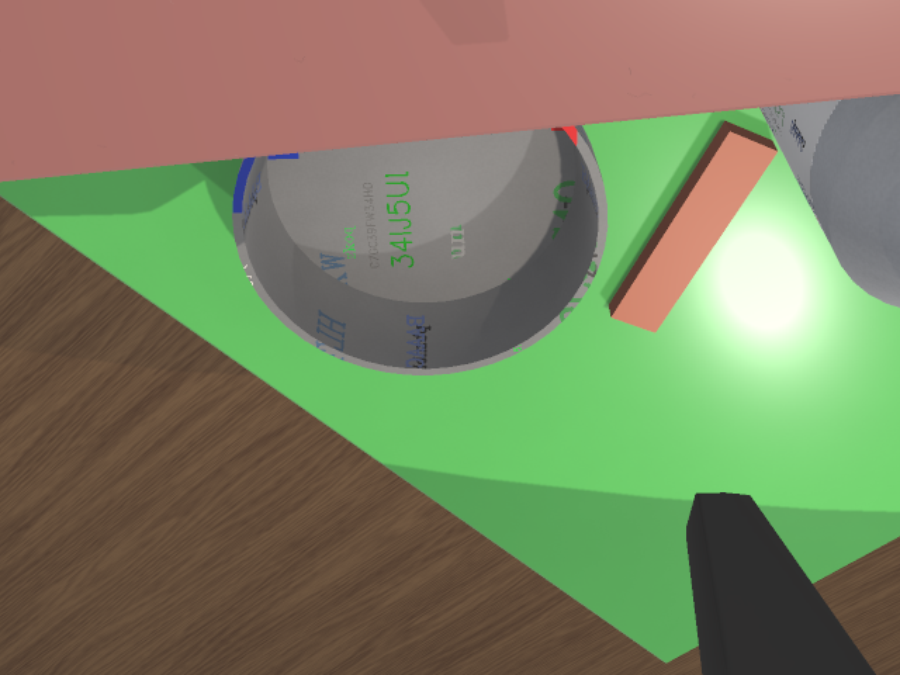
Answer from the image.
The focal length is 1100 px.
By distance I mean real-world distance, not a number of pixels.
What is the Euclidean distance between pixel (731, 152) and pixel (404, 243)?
About 0.09 m.
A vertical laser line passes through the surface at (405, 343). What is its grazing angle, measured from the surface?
About 4°.
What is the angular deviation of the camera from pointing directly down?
About 38°.
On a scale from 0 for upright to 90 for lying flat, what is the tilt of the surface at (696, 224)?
About 90°.
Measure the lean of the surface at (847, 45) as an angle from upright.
About 90°.
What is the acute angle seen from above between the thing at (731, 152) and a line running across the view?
About 67°.
